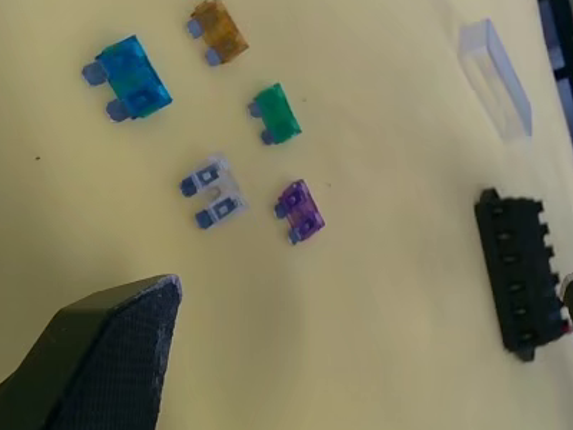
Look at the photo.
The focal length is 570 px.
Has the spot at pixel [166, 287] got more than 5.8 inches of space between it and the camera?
no
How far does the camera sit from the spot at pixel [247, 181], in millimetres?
approximately 178 millimetres
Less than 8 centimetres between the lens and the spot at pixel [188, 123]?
no
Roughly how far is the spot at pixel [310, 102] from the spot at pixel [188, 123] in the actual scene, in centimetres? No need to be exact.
approximately 7 centimetres
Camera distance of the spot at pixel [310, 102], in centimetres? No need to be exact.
approximately 22 centimetres
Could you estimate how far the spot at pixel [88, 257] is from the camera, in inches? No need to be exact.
approximately 5 inches
